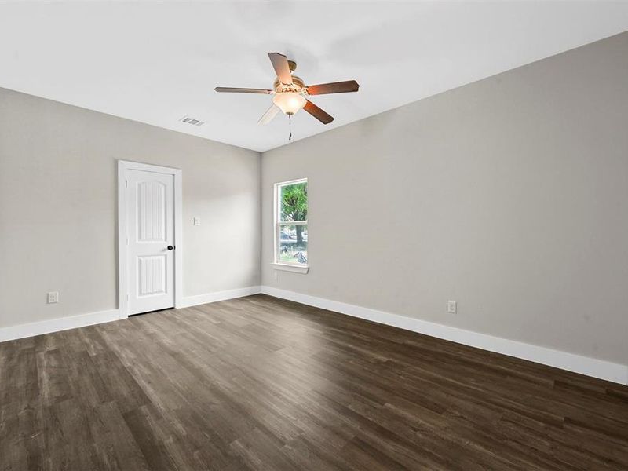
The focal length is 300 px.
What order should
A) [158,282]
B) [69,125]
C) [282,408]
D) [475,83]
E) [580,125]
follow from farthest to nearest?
[158,282]
[69,125]
[475,83]
[580,125]
[282,408]

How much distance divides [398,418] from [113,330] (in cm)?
335

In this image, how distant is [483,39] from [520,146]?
1.00 m

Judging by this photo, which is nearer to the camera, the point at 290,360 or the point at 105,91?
the point at 290,360

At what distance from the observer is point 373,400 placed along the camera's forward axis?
2021mm

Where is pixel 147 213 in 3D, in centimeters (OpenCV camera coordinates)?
(-236, -32, 428)

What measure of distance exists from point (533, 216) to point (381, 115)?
2098 millimetres

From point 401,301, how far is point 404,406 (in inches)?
67.4

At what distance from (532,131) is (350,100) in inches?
72.9

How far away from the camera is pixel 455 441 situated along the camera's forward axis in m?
1.62

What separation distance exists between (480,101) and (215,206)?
4.01 metres

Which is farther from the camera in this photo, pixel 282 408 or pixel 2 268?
pixel 2 268

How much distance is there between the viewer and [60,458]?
156 cm

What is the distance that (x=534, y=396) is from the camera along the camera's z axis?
2.05m

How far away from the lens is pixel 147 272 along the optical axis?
14.0 feet

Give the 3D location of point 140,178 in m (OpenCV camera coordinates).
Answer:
(-2.41, -0.79, 4.21)

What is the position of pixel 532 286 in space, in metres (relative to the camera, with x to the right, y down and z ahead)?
(1.97, 0.46, 2.62)

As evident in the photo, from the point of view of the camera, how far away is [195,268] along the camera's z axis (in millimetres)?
4770

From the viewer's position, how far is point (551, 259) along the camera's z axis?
2.52 meters

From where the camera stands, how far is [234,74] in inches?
113

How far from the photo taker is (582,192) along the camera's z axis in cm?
238

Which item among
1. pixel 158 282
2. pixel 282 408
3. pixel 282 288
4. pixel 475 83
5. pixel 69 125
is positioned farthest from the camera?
pixel 282 288
